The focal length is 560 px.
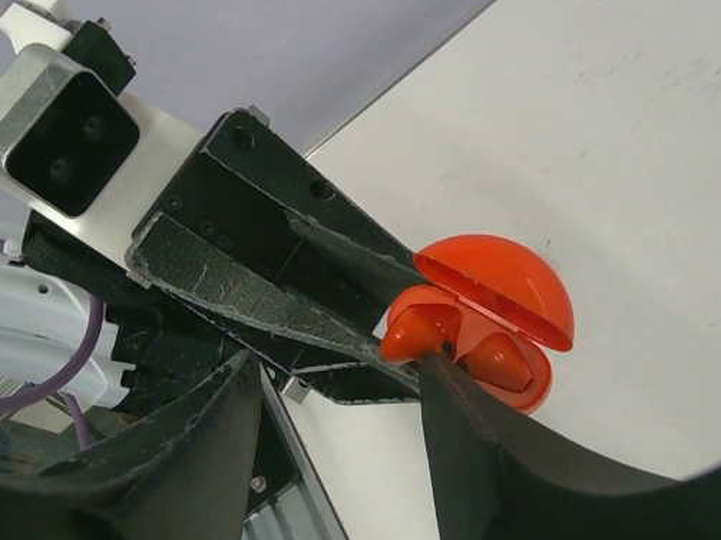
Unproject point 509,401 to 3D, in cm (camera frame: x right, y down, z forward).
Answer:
(3.9, 3.4, 14.3)

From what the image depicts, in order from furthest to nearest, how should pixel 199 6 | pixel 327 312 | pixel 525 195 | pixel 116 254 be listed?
pixel 199 6, pixel 525 195, pixel 116 254, pixel 327 312

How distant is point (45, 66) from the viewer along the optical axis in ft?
0.55

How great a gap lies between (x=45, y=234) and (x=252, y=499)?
0.31 metres

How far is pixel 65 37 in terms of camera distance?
0.18 metres

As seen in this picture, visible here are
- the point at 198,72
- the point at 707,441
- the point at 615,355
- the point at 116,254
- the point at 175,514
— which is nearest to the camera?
the point at 175,514

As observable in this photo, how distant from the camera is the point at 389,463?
43.9 cm

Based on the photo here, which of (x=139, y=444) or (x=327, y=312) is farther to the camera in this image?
(x=327, y=312)

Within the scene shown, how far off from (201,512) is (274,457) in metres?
0.42

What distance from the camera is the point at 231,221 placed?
0.671ft

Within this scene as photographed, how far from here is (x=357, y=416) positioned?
0.47 metres

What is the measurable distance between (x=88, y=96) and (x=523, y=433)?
162 millimetres

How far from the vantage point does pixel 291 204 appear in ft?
0.63

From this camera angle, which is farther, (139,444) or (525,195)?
(525,195)

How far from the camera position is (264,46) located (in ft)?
2.12

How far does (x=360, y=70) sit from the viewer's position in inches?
28.43

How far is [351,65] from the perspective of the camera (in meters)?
0.71

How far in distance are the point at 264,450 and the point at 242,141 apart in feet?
1.18

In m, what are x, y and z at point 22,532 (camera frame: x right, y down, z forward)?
(-0.027, 0.021, 0.043)

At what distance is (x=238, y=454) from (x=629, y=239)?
1.340 ft

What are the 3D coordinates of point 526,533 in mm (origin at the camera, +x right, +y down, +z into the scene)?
(19, 31, 63)

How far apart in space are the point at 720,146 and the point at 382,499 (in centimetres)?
38.2
